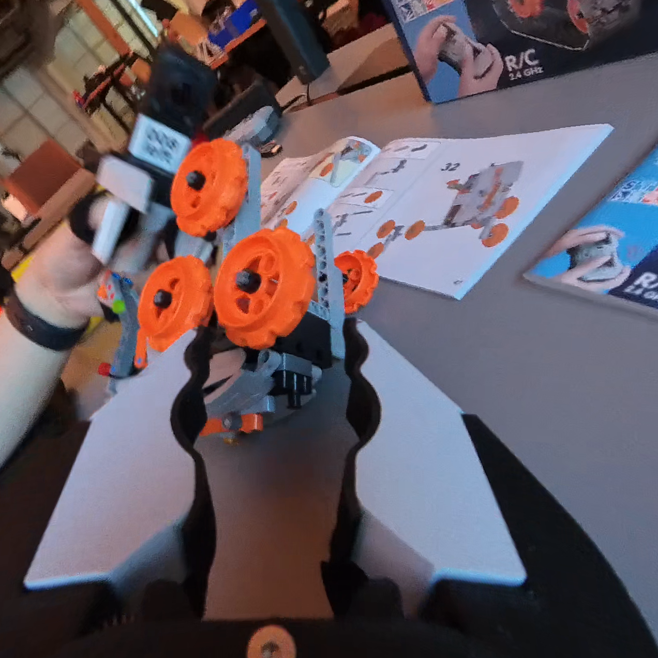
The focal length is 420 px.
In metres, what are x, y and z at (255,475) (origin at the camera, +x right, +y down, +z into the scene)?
(-0.041, 0.078, 0.210)

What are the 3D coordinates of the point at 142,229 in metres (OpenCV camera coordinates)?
(-0.133, -0.068, 0.283)

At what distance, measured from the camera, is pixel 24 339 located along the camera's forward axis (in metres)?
0.33

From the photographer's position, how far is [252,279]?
0.439ft

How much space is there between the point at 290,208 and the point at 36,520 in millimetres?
348

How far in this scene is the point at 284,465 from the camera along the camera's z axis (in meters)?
0.20

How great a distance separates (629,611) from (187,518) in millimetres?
66

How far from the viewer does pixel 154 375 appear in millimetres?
102

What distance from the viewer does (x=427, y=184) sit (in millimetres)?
306

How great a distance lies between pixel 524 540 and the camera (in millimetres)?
69

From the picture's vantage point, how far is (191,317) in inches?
5.81

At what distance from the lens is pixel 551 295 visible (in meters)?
0.20

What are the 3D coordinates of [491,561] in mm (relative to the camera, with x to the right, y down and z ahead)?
(24, 36, 65)

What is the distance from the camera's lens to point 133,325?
227mm
